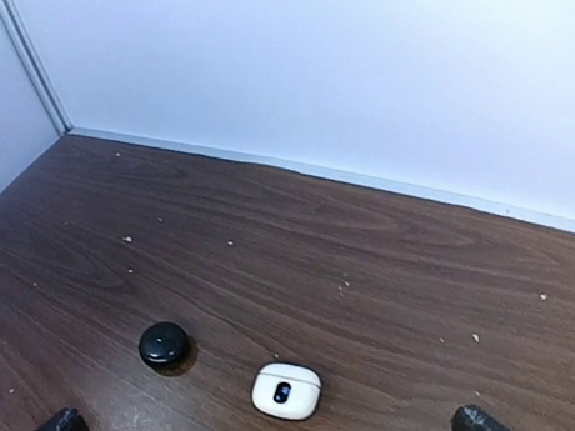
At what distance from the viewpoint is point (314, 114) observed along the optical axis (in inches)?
20.05

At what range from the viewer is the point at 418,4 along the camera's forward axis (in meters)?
0.361

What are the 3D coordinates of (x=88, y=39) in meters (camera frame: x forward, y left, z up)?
(0.591, 0.319, 0.286)

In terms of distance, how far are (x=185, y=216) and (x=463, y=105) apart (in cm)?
35.2

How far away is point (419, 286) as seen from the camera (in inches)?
15.68

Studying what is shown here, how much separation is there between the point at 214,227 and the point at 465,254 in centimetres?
28.7

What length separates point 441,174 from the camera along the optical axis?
0.481 metres

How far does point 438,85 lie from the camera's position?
41.0 centimetres

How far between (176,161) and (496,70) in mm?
449

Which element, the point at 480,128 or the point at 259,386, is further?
the point at 480,128

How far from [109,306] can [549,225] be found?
1.656ft

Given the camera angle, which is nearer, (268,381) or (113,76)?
(268,381)

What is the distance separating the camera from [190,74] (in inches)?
21.85

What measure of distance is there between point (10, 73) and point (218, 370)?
2.306ft

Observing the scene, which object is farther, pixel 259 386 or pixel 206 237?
pixel 206 237

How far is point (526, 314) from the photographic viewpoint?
0.353 m

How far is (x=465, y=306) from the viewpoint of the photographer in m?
0.373

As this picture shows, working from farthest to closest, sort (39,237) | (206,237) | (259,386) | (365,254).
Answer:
(39,237), (206,237), (365,254), (259,386)

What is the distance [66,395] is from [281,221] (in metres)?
0.305

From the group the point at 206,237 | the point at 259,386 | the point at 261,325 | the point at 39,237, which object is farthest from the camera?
the point at 39,237

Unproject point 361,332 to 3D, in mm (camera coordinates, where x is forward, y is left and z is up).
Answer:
(373, -68, -107)

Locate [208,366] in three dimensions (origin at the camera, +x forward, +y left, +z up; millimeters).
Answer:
(370, 72, -140)

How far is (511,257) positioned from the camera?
401 mm
